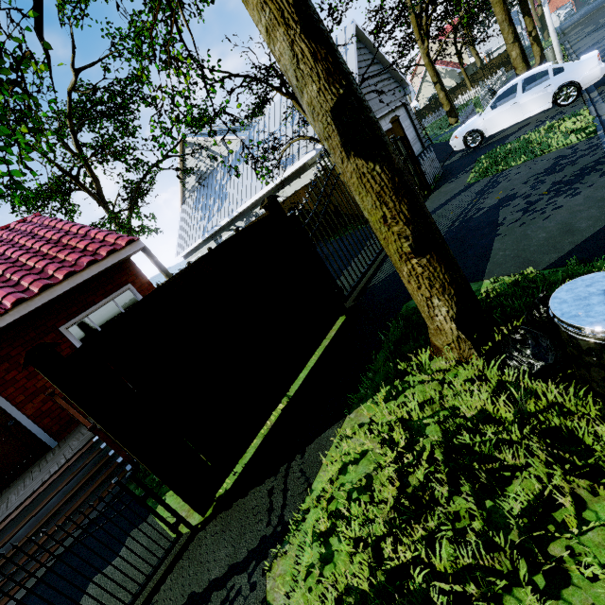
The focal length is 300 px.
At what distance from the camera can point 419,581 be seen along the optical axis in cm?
197

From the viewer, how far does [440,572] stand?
6.71 feet

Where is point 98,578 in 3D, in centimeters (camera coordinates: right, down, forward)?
(-252, 340, 374)

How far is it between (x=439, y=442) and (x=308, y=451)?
60.3 inches

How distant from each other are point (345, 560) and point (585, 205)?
19.2 feet

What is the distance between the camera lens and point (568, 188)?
5.41 m

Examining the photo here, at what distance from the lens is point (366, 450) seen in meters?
3.16

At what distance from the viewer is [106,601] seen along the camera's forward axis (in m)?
3.39

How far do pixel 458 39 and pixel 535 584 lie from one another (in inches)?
2403

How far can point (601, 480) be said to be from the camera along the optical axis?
201 cm

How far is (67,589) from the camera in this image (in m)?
3.86

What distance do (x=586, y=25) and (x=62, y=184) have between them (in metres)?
46.7

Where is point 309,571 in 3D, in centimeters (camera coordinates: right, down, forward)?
(6, 222, 250)

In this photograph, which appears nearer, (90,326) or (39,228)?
(90,326)

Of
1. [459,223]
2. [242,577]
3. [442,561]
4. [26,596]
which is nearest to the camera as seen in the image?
[442,561]

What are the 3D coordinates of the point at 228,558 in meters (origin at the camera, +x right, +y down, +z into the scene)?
(-0.74, 2.54, 3.00)

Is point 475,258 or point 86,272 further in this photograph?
point 86,272

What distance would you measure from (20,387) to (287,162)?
41.5 ft

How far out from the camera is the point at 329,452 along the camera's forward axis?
11.2ft

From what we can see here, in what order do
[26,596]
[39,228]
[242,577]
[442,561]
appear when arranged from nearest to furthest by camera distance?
[442,561]
[242,577]
[26,596]
[39,228]

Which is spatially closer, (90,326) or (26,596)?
(26,596)

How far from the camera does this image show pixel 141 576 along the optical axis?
3424mm

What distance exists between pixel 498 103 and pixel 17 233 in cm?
1776
